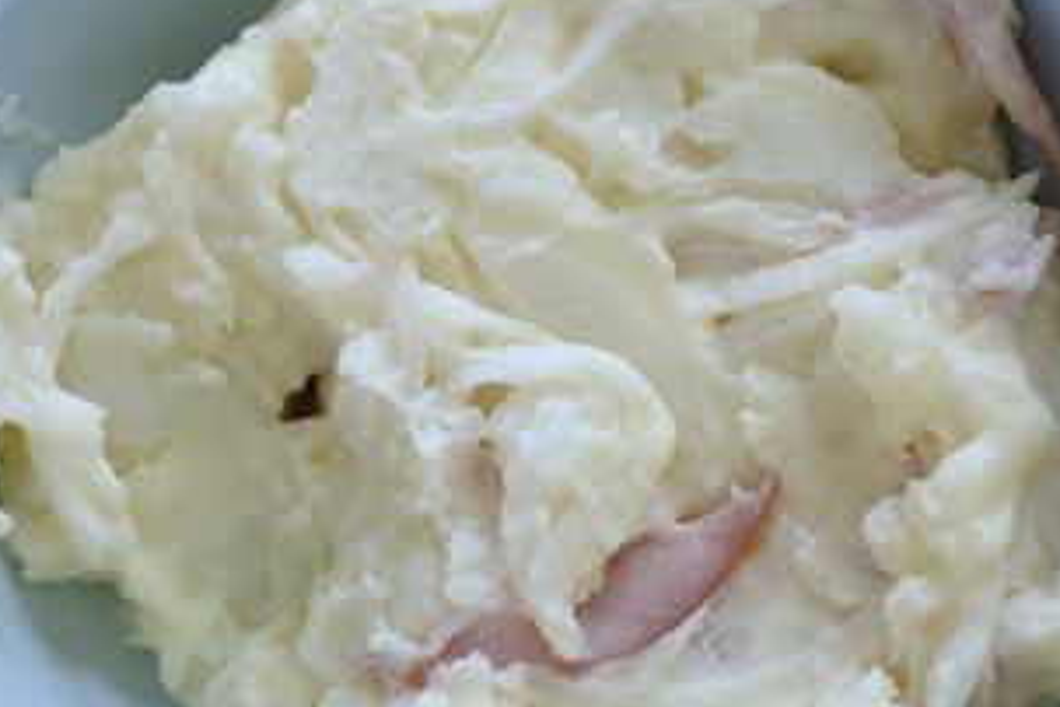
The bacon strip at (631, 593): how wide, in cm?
0.7cm
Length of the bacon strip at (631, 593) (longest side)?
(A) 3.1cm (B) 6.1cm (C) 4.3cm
(A)
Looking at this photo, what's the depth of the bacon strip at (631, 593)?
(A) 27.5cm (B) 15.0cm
(A)
